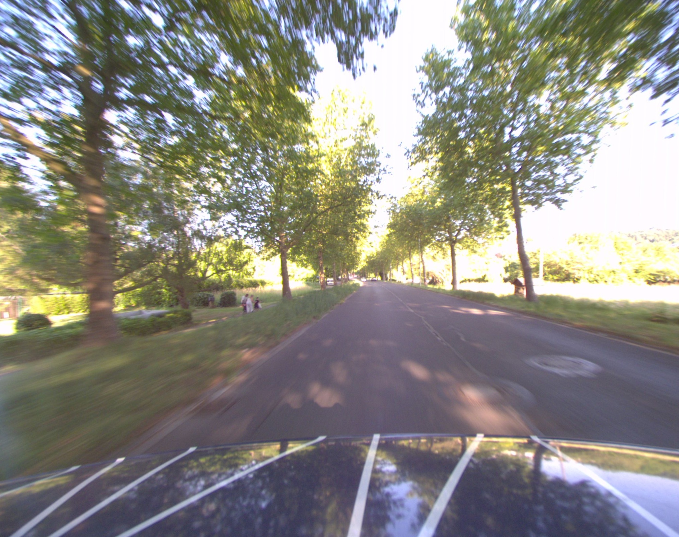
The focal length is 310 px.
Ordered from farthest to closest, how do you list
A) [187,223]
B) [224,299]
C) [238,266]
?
[224,299]
[238,266]
[187,223]

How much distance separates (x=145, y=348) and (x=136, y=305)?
34.7 ft

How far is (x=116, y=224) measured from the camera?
1080 centimetres

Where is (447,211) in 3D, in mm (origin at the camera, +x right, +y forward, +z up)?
(9195, 24859, 4787)

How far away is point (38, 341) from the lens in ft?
38.5

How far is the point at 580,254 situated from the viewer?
1733 inches

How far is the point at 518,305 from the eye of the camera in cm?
1237

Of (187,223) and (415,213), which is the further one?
(415,213)

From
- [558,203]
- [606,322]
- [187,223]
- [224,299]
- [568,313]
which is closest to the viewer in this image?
[606,322]

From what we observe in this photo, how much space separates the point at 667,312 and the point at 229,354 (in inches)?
736

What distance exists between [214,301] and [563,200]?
99.2ft

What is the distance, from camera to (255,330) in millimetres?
9508

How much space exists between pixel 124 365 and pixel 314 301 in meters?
9.67

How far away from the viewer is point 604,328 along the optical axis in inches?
271

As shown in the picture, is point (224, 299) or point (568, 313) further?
point (224, 299)

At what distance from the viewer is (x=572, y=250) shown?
4951 cm

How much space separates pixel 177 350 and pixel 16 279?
1493 cm

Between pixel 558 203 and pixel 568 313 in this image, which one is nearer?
pixel 568 313

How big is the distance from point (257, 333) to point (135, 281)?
12447 mm

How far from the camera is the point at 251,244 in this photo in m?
29.6

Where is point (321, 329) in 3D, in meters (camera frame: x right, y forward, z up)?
(-0.52, 10.10, -2.01)

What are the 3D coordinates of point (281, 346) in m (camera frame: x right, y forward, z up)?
(-1.36, 7.74, -1.93)

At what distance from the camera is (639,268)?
41544 mm
